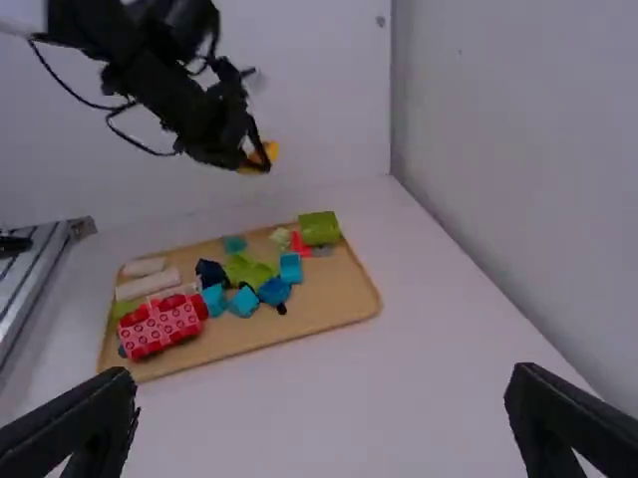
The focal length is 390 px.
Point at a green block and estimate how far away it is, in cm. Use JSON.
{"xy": [320, 226], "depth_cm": 64.8}
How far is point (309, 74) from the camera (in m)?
0.719
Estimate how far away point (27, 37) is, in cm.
31.1
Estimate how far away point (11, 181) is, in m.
0.694
